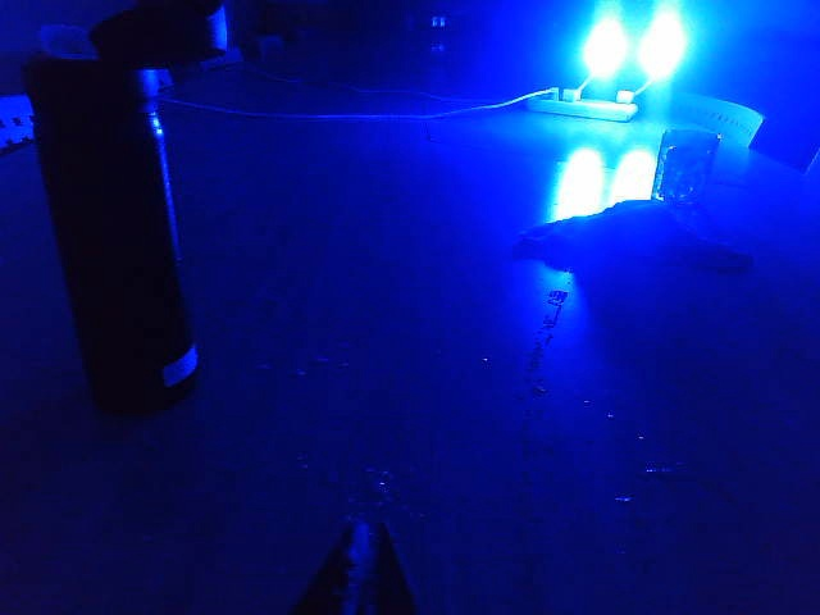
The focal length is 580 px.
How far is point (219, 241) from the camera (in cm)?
65.3
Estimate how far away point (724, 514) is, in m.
0.315
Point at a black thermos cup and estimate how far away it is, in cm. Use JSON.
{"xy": [98, 128], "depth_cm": 28.2}
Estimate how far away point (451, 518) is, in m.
0.306
